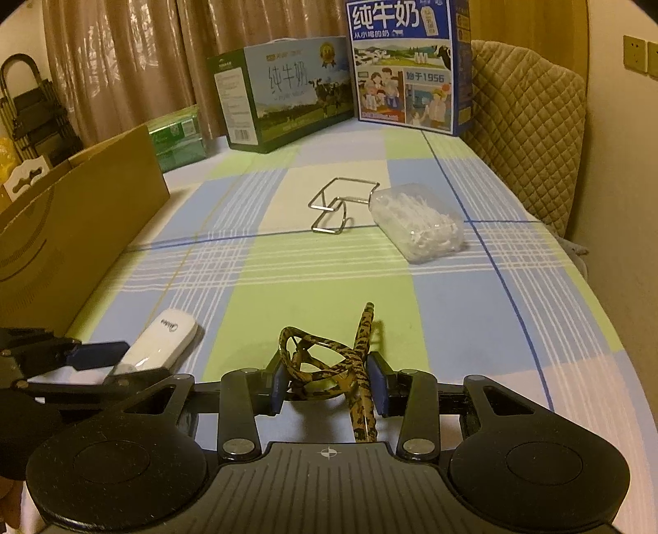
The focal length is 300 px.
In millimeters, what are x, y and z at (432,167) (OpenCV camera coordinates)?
(146, -165, 394)

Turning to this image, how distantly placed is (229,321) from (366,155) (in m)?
0.34

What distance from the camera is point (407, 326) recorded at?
0.21 meters

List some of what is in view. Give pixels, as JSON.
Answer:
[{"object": "leopard-print hair clip", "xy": [329, 362]}]

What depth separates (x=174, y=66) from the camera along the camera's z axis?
113.6 cm

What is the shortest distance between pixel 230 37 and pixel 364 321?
5.132 feet

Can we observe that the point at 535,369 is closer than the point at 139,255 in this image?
Yes

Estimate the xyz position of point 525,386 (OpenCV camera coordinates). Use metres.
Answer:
(0.124, 0.064, 0.157)

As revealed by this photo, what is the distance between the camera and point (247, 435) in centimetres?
6.2

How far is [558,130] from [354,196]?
1.996 ft

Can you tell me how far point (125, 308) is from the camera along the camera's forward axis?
0.845 ft

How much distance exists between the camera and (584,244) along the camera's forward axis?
667mm

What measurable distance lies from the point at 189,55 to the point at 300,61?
107.6 cm

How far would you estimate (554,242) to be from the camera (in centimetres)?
25.1

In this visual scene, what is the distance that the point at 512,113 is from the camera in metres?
0.52

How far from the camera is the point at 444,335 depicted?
0.645 feet

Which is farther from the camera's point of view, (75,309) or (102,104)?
(102,104)

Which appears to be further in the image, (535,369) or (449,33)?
(449,33)
